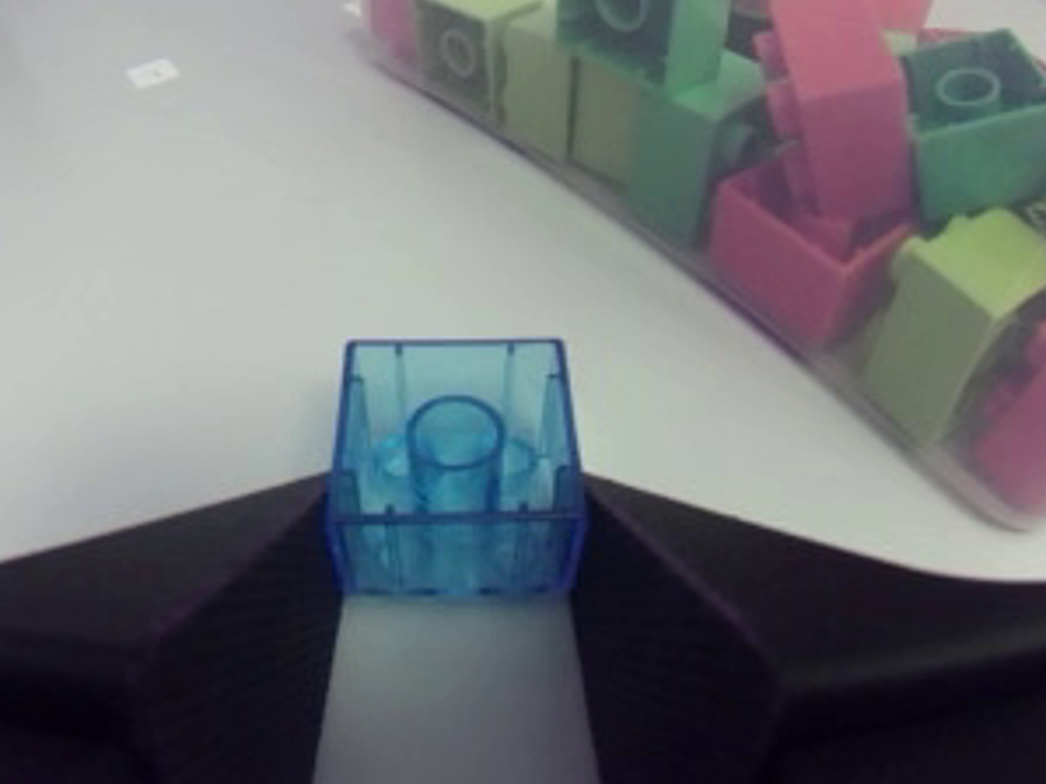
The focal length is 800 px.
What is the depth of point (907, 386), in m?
0.118
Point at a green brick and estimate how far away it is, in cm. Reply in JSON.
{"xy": [970, 271], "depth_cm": 10.0}
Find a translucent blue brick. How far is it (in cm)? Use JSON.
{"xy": [456, 484], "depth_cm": 10.5}
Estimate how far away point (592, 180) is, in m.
0.174
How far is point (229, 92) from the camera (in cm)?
22.9
